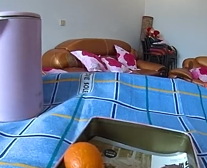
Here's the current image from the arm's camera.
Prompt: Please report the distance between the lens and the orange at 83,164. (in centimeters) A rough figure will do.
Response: Approximately 16 cm

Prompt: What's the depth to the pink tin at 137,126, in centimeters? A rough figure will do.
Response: Approximately 28 cm

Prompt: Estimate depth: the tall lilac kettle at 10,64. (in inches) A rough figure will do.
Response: Approximately 13 in

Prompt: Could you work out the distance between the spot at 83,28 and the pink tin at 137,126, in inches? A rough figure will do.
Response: Approximately 119 in

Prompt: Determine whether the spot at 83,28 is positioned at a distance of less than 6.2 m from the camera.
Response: Yep

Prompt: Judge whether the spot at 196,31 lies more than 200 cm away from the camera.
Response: Yep

